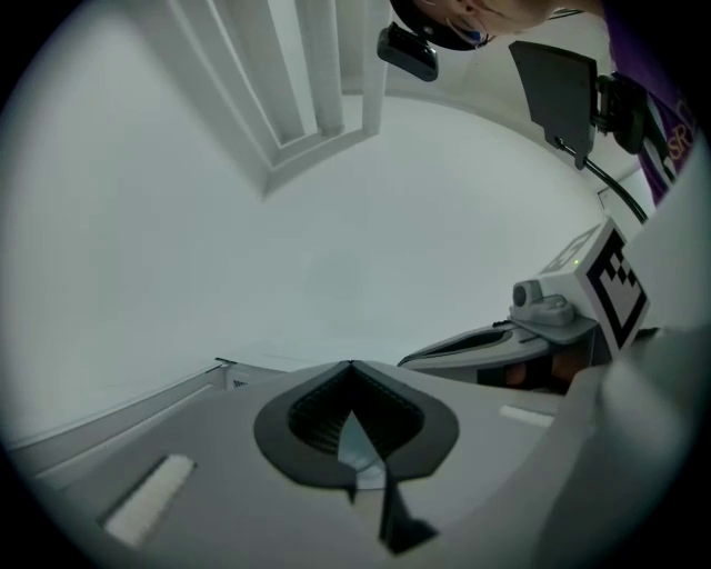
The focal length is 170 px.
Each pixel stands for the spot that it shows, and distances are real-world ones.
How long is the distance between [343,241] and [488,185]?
81.9cm

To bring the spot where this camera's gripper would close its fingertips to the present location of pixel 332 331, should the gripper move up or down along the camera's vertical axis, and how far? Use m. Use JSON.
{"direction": "down", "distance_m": 0.119}

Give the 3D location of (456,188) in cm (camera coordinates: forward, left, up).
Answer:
(65.0, -48.1, 43.8)

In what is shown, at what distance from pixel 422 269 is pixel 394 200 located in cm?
30.4

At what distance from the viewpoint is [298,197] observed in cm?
64.6

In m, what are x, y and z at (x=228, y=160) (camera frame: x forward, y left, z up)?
(0.398, 0.405, 0.397)

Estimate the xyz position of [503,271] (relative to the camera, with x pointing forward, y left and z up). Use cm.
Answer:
(59.2, -66.6, 4.6)

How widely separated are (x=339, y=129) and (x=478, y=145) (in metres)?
0.836

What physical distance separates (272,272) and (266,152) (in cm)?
55.5

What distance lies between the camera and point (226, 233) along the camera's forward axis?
454 millimetres

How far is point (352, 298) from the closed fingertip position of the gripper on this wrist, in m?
0.473

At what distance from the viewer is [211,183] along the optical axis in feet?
1.173

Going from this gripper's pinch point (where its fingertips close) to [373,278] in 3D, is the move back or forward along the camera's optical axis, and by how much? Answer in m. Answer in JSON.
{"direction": "forward", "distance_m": 0.483}

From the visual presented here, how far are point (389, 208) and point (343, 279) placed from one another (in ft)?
1.118

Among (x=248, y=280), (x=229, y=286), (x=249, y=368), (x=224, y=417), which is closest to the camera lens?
(x=224, y=417)

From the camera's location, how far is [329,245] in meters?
0.613

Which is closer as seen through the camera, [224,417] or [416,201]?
[224,417]

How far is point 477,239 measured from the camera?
613mm

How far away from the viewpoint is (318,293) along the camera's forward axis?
587 millimetres

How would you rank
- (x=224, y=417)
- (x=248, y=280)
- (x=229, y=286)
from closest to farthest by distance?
(x=224, y=417)
(x=229, y=286)
(x=248, y=280)

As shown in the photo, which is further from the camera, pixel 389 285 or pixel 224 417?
pixel 389 285

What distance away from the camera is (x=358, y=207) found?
63.5 centimetres

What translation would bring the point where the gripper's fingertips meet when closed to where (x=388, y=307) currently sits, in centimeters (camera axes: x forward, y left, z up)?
(46.7, -11.7, -3.5)

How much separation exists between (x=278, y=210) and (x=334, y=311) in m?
0.478

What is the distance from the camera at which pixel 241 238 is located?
53.7 cm

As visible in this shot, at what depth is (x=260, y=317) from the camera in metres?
0.572

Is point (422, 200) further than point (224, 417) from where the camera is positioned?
Yes
